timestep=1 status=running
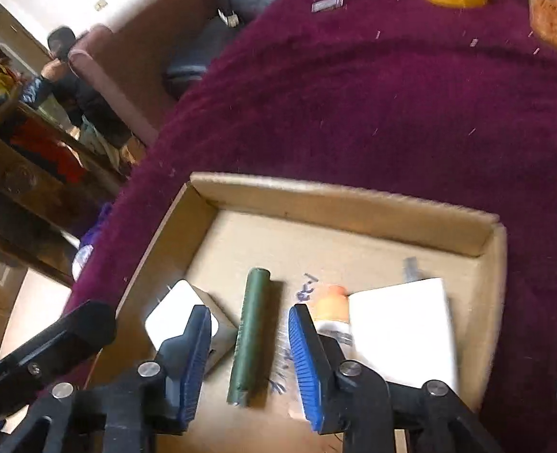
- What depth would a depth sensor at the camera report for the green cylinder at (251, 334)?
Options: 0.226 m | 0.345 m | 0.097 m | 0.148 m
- 0.148 m
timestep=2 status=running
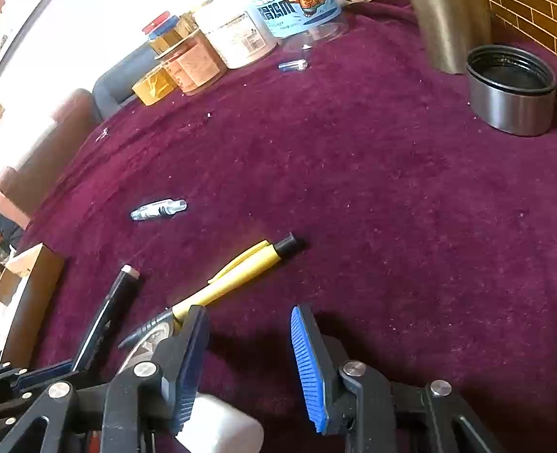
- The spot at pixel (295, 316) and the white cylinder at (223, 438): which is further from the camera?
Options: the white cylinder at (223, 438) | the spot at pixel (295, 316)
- the spot at pixel (295, 316)
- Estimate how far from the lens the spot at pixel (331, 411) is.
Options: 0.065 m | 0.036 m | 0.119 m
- 0.065 m
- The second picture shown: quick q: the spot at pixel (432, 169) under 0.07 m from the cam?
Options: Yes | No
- No
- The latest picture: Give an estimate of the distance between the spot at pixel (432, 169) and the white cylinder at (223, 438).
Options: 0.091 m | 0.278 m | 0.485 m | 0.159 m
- 0.159 m
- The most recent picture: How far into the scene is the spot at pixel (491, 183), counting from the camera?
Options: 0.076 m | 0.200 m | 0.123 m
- 0.123 m
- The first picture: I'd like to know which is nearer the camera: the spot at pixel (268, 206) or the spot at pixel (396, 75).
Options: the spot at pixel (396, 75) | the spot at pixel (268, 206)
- the spot at pixel (268, 206)
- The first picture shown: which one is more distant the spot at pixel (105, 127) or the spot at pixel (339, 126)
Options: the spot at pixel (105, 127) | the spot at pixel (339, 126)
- the spot at pixel (105, 127)
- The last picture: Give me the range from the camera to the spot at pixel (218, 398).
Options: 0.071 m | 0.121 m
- 0.121 m
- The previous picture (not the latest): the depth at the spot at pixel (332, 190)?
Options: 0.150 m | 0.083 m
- 0.150 m
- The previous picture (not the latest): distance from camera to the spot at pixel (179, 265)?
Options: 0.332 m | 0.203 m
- 0.203 m
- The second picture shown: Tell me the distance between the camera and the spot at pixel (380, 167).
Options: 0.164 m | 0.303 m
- 0.164 m
